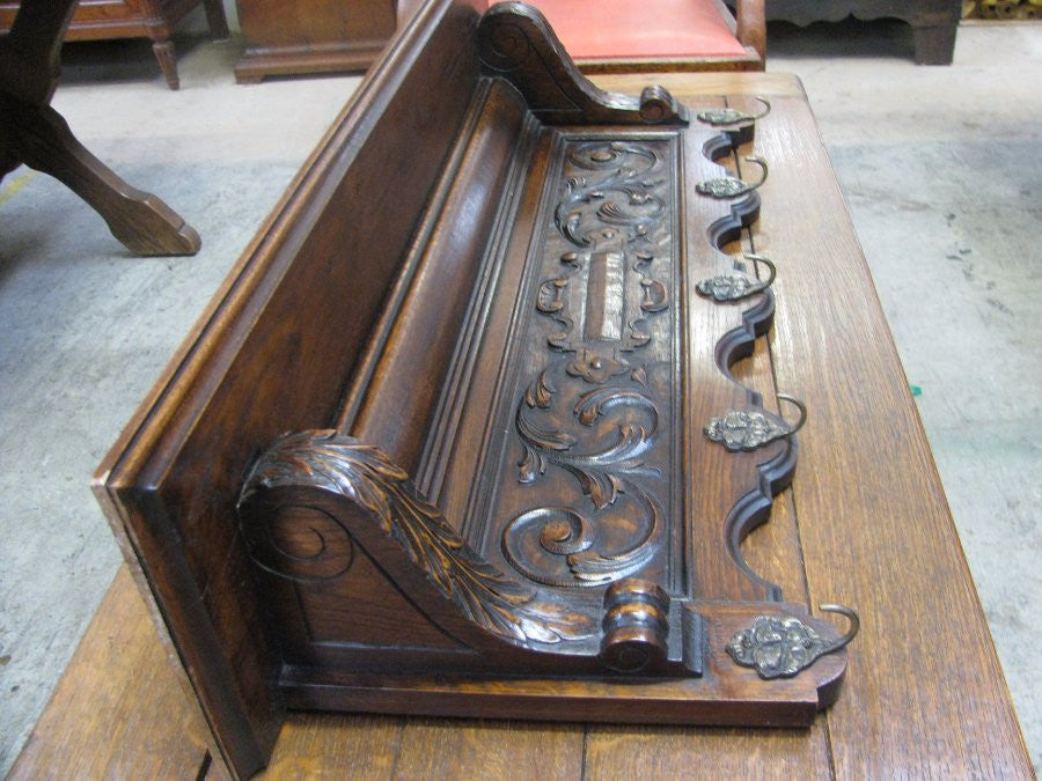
Between the floral brass mount at (786, 643) and the carved foliate panel at (593, 376), the distance is 43 cm.
A string stretched from the turned wood knob at (635, 625) to the surface at (675, 452) would measure 28 cm.
The distance of the surface at (829, 483) from the surface at (29, 611) is about 120 cm.
